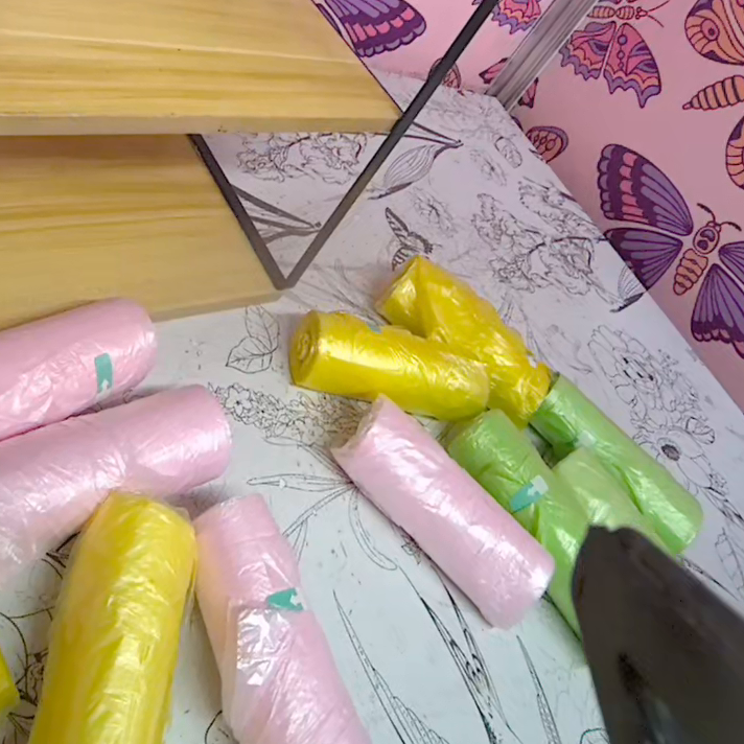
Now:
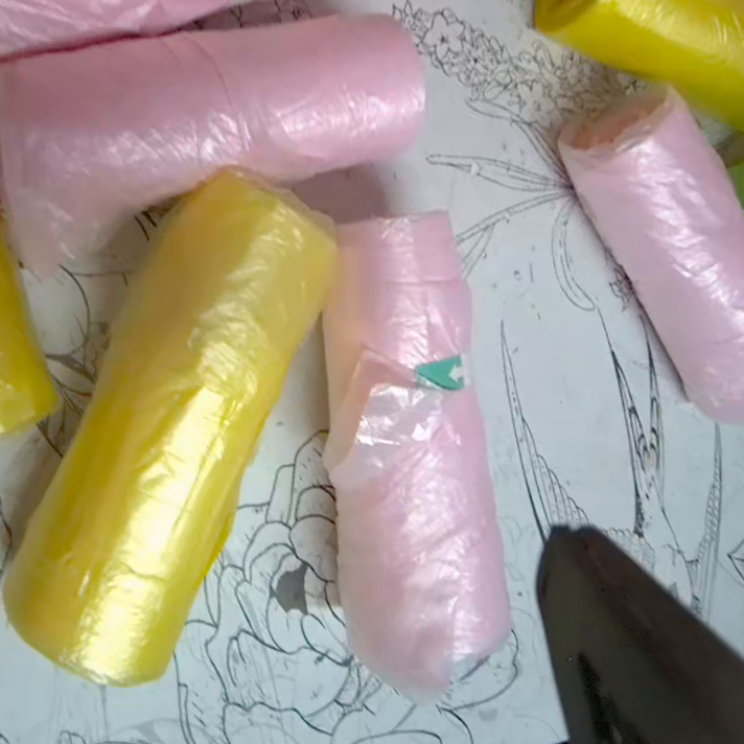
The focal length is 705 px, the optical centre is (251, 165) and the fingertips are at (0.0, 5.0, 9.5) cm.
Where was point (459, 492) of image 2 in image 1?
[321, 689]
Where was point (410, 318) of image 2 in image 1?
[253, 564]
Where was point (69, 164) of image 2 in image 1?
[15, 500]
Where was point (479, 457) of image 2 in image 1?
[333, 670]
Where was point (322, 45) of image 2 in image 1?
[158, 405]
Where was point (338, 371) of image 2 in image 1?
[215, 630]
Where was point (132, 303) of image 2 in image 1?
[62, 605]
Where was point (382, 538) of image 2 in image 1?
out of view
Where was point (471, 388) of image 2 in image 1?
[310, 613]
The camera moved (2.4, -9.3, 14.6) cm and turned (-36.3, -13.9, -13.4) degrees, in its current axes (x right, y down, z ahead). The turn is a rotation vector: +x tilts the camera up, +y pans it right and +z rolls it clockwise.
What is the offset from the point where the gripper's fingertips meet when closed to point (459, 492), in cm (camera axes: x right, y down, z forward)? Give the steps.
In image 1: (321, 689)
Lens distortion: small
Corrected for the turn = (321, 689) rotated by (36.3, 13.9, 13.4) degrees = (415, 198)
Shift in y = 198 - 492 = -294 px
Pixels from centre = 198 - 165 = 33 px
Depth = (focal length × move down - pixels from centre × move ahead) / shift = (705 × (-9.3) - 33 × 14.6) / (-294) = (-6556.5 - 481.8) / (-294) = -7038.3 / (-294) = 23.9 cm
Right of the camera ≈ 7.1 cm
Down from the camera ≈ 10.4 cm
From the fingertips = (right, down, depth) - fingertips = (7.1, 10.4, 23.9) - (0.0, 5.0, 9.5) = (7.1, 5.4, 14.4) cm
Between the fingers? no
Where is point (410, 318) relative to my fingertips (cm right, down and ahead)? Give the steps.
In image 1: (253, 564)
Lens distortion: small, but non-square pixels can throw off triangulation
Depth by eye ≈ 23.1 cm
Right of the camera ≈ 5.2 cm
Down from the camera ≈ 4.7 cm
From the fingertips = (right, down, depth) - fingertips = (5.2, 4.7, 23.1) - (0.0, 5.0, 9.5) = (5.2, -0.3, 13.6) cm
Between the fingers? no
